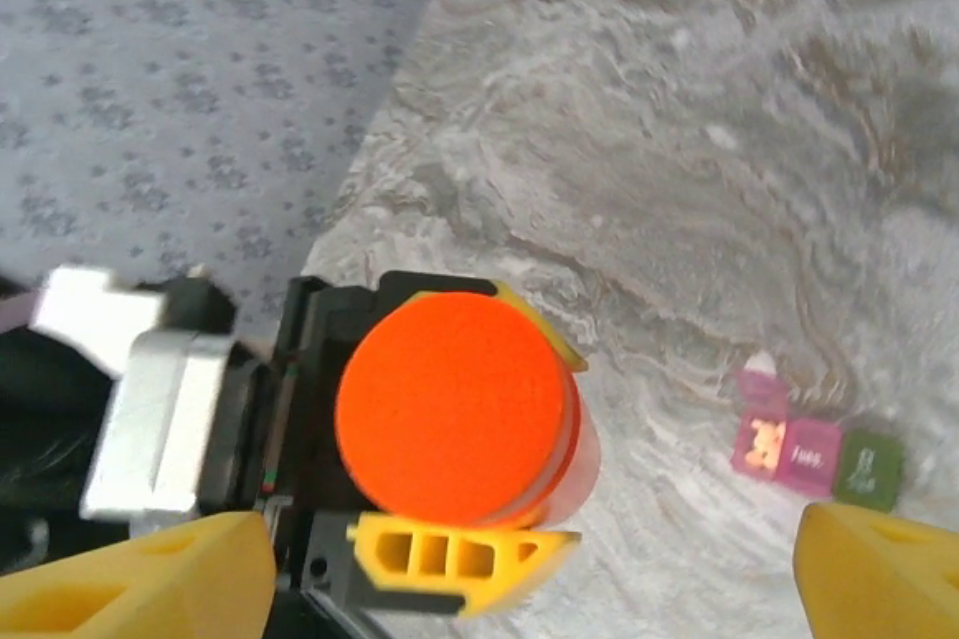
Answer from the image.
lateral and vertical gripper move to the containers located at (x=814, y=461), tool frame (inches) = right: 6.3; down: 6.4
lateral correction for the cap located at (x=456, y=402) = left
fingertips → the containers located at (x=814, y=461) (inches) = 12.3
